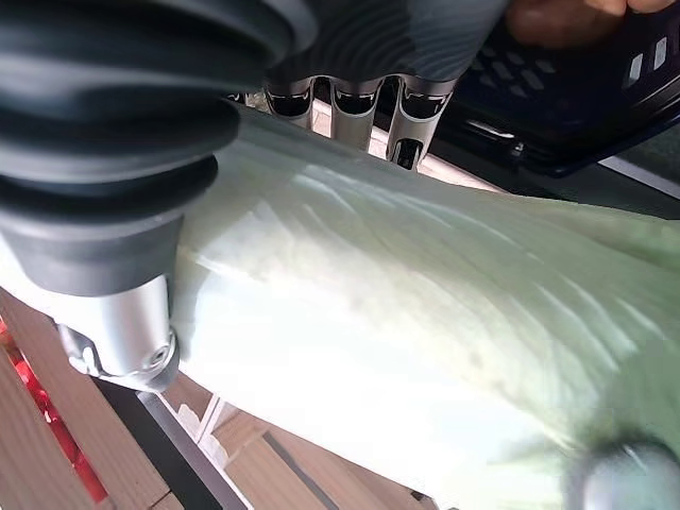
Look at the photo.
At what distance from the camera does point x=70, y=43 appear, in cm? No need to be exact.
Looks like 4 centimetres.
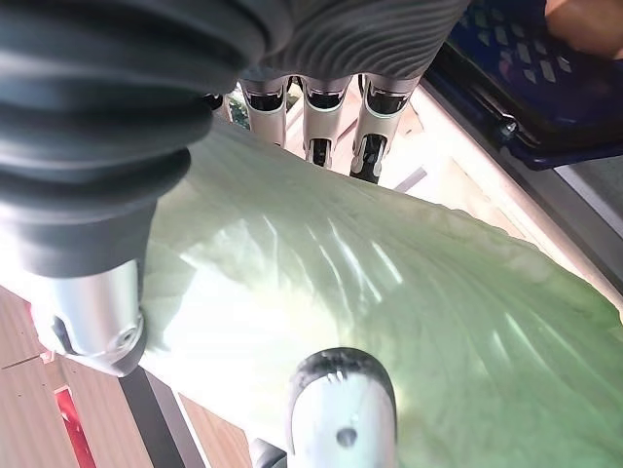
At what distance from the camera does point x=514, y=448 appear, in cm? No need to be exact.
Looks like 9 centimetres.
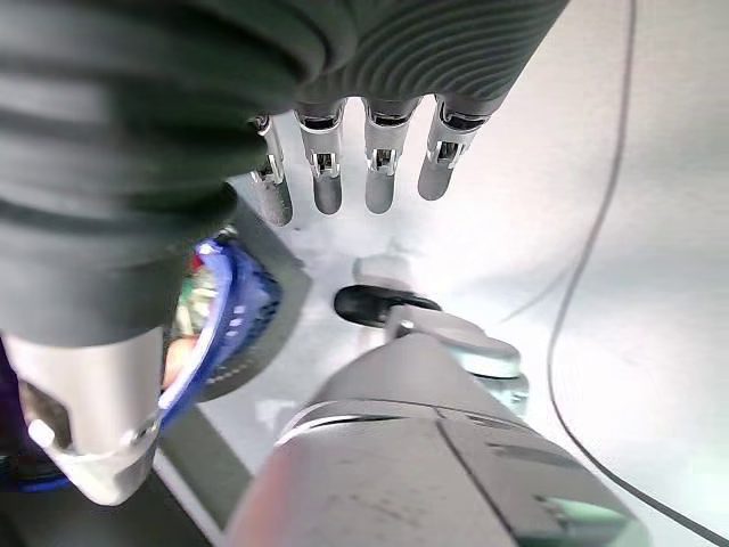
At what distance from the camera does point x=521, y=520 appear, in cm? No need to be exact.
Looks like 9 centimetres.
